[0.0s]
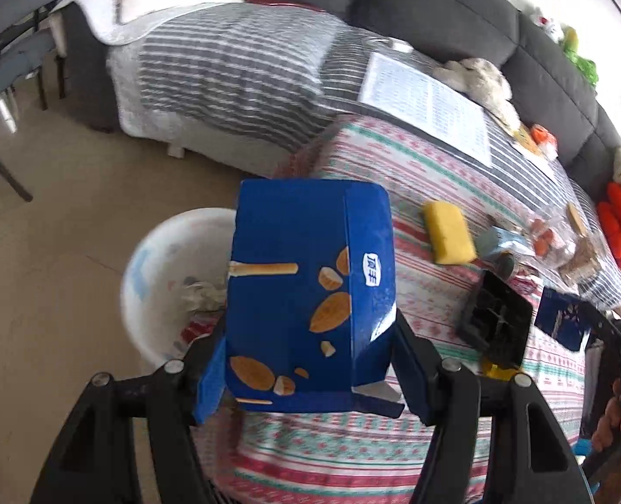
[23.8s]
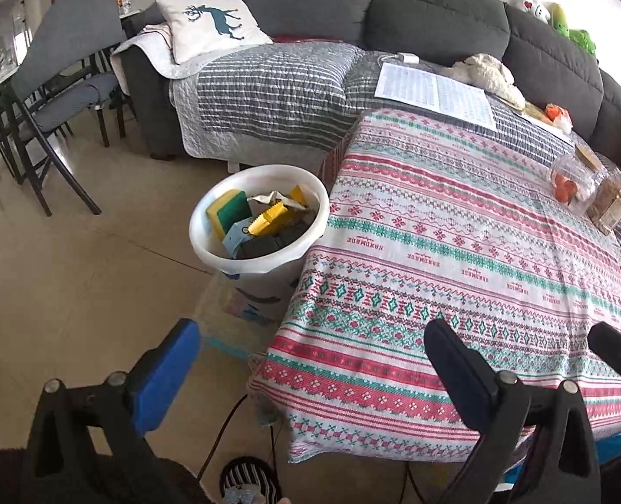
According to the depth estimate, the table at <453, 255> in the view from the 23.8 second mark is 28.9 cm from the camera.
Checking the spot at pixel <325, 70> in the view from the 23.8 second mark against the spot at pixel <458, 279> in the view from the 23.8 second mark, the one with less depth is the spot at pixel <458, 279> in the view from the 23.8 second mark.
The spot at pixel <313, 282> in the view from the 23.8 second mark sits 26.7 cm from the camera.
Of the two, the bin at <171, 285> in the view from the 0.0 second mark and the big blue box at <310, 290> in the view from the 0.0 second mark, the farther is the bin.
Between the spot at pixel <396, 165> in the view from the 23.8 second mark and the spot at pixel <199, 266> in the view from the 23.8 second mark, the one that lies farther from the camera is the spot at pixel <199, 266> in the view from the 23.8 second mark.
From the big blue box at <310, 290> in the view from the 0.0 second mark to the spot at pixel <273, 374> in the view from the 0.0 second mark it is 3.5 cm.
